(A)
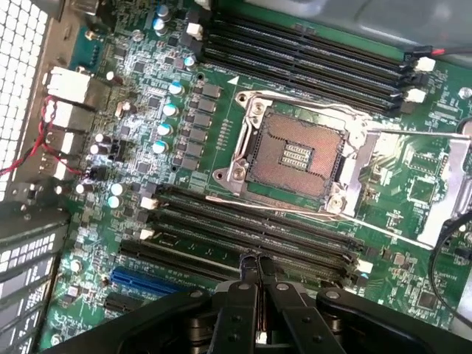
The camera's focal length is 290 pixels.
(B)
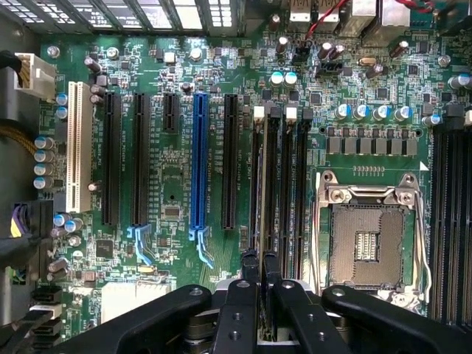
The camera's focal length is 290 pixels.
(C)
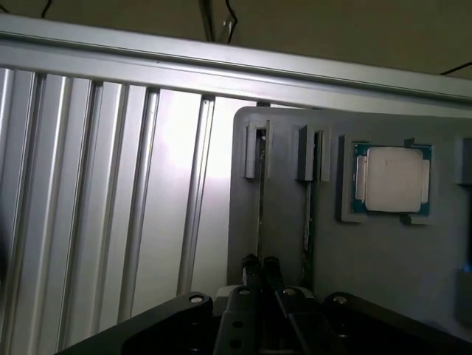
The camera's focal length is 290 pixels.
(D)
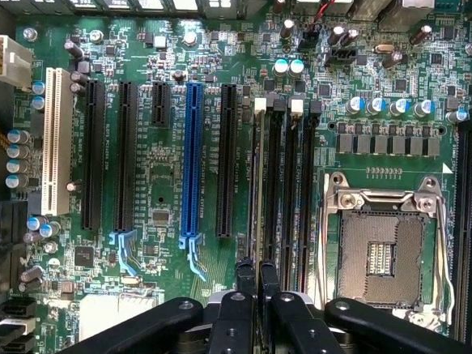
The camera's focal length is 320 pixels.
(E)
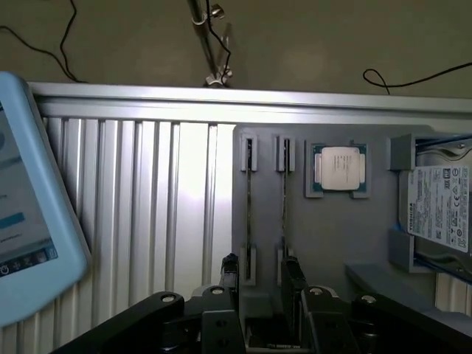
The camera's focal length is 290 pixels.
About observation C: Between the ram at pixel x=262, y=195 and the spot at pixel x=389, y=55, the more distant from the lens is the spot at pixel x=389, y=55.
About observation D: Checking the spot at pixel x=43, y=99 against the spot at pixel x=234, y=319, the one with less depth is the spot at pixel x=234, y=319.
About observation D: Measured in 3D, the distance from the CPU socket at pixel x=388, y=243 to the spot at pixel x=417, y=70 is 11 centimeters.
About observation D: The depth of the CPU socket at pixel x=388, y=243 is 19 centimeters.
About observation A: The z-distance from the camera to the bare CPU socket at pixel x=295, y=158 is 20 centimeters.
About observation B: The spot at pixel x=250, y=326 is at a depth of 8 centimeters.
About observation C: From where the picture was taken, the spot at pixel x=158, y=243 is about 20 centimeters away.
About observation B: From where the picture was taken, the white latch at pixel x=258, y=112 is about 18 centimeters away.
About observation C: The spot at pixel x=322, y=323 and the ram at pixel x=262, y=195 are 11 centimeters apart.
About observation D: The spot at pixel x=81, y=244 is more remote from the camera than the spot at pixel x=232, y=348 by 12 centimeters.
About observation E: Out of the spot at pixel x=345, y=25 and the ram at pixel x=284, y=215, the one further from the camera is the spot at pixel x=345, y=25.
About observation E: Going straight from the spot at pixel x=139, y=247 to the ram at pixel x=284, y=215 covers 15 centimeters.
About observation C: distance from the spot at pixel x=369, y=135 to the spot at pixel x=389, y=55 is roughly 109 centimeters
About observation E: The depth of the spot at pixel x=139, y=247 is 30 centimeters.
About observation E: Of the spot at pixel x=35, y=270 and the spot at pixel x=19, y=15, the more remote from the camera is the spot at pixel x=19, y=15.
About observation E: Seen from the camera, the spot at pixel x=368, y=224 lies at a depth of 29 centimeters.
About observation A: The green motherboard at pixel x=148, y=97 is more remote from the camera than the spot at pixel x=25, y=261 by 3 centimeters.
